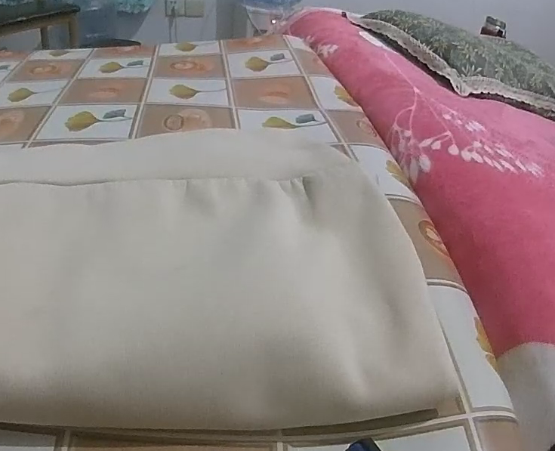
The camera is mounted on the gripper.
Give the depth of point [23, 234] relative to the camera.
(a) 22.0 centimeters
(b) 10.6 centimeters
a
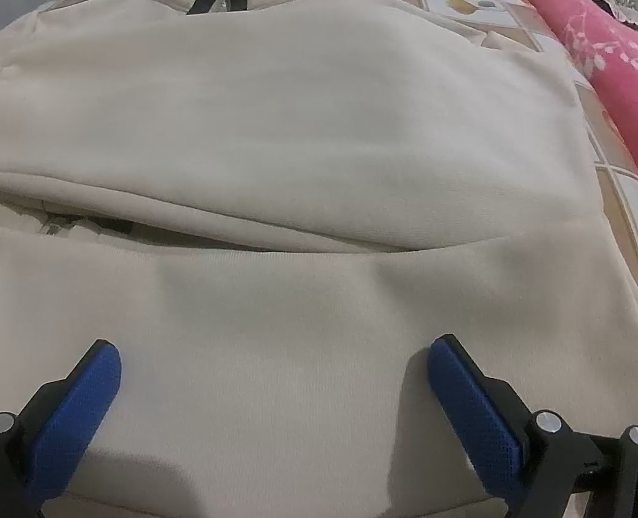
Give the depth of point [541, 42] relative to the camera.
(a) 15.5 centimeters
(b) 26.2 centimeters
b
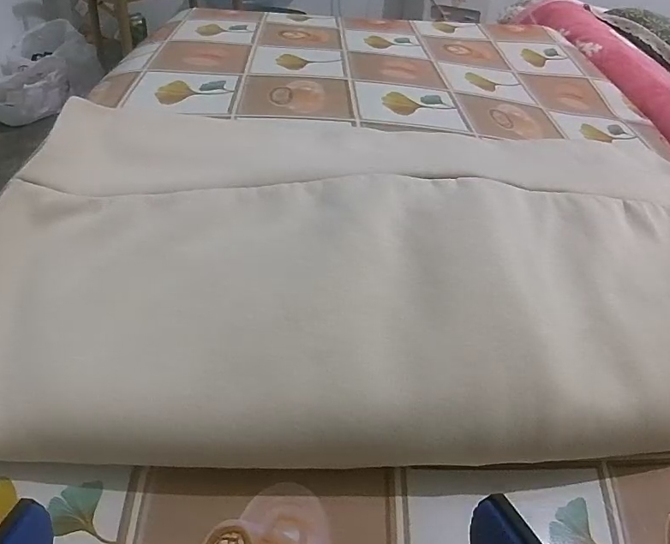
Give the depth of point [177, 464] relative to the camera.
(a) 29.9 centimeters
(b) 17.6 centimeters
b
